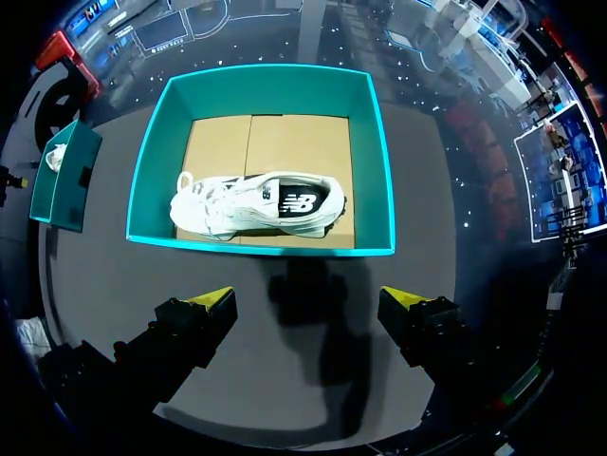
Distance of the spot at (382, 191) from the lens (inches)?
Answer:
10.0
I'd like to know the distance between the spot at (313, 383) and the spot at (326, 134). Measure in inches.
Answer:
20.6
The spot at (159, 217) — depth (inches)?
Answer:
11.4
